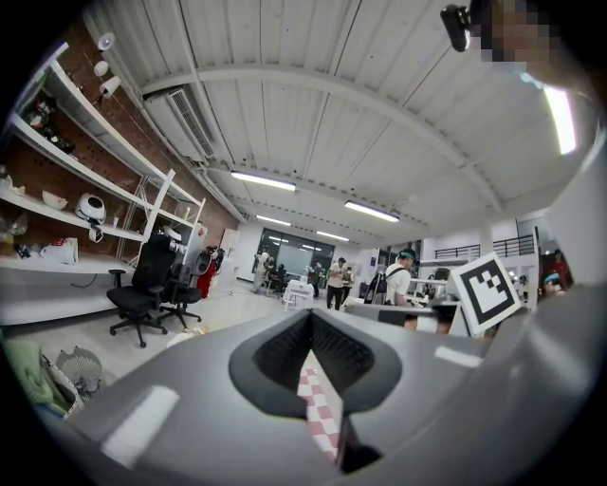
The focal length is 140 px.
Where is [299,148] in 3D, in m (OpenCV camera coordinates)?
(-0.108, -1.430, 1.959)

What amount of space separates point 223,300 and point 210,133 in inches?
133.04

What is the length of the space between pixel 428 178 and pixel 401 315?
265.7 cm

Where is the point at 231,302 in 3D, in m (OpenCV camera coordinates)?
(-1.741, 1.416, 2.982)

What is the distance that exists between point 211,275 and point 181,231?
1086mm

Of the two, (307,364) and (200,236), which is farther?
(200,236)

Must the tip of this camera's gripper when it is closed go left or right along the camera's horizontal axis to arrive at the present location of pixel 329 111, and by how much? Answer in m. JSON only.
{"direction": "right", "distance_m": 0.254}

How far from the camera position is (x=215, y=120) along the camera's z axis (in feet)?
4.88

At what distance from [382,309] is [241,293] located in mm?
4420

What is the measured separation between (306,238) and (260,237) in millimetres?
1785

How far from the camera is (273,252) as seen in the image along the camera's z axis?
510.9cm

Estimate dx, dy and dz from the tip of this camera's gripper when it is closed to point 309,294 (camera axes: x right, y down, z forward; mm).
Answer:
(74, 1234, 3244)

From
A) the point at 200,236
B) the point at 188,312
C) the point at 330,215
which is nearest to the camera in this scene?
the point at 188,312

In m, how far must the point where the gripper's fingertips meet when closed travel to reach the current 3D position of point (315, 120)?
2.02

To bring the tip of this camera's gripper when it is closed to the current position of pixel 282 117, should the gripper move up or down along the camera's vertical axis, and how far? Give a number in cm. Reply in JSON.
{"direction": "up", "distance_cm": 162.1}

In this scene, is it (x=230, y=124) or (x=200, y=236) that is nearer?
(x=230, y=124)

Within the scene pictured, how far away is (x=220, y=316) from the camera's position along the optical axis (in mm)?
2142

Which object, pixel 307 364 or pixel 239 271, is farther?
pixel 239 271

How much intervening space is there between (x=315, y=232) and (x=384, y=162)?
350.8cm

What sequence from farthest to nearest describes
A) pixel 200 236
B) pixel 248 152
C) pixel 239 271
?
pixel 239 271, pixel 200 236, pixel 248 152

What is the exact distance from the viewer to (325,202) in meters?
3.50

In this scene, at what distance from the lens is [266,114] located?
1419 mm

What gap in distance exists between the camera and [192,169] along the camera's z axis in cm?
226.5

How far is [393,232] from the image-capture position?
13.663 feet

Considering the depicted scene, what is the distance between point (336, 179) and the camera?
251.8cm

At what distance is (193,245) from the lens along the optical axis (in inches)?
95.12

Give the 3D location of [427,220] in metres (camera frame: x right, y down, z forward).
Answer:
(2.986, -0.525, 2.898)
